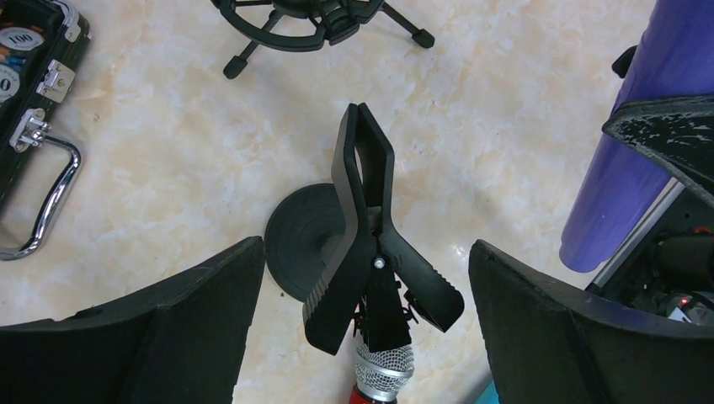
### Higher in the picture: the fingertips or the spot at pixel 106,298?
the fingertips

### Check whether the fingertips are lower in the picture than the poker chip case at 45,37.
yes

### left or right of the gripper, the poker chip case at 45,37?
left

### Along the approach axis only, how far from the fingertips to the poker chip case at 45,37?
0.193 meters

